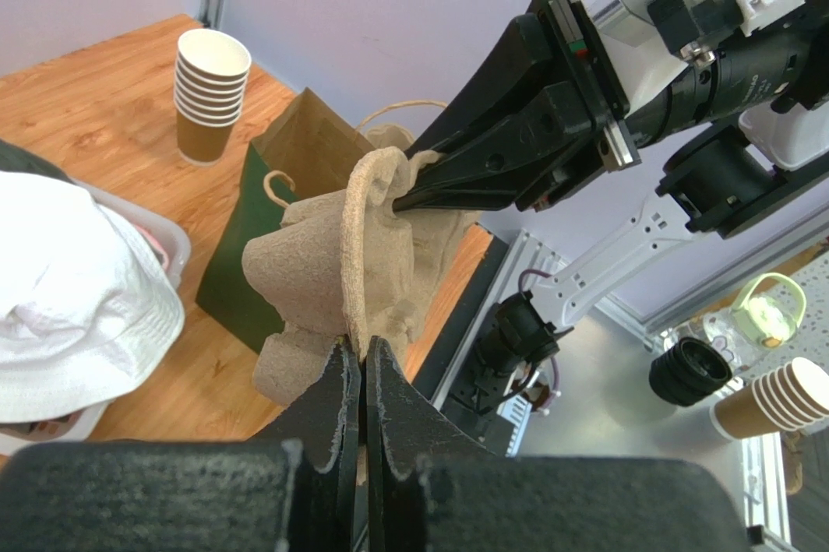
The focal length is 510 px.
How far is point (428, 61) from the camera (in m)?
0.84
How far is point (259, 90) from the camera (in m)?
0.89
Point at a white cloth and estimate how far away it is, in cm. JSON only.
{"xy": [22, 308], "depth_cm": 36.2}
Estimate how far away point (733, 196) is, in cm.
45.2
